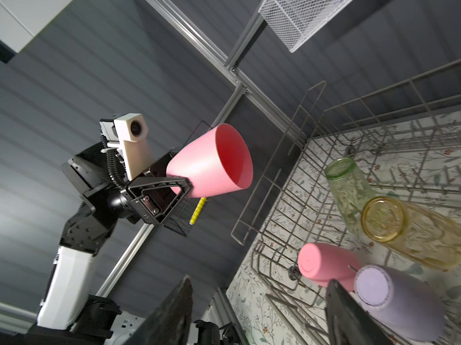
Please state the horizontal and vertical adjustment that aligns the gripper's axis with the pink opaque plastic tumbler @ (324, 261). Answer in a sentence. It's 117 millimeters to the right and 198 millimeters down in the gripper's frame.
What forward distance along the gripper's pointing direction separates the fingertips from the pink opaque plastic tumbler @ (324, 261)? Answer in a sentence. That'd be 189 millimeters.
